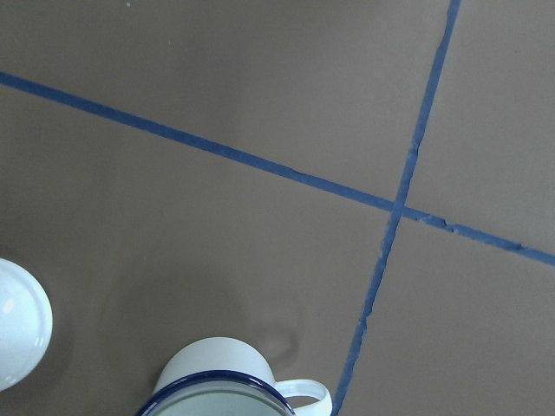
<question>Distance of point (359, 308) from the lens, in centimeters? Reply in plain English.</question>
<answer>In this image, the depth of point (359, 308) is roughly 35.8 cm.</answer>
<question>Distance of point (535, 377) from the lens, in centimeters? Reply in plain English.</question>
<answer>The distance between the lens and point (535, 377) is 38.0 cm.</answer>
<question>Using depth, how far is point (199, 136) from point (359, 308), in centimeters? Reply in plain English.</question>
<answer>A straight line from point (199, 136) to point (359, 308) would be 20.5 cm long.</answer>
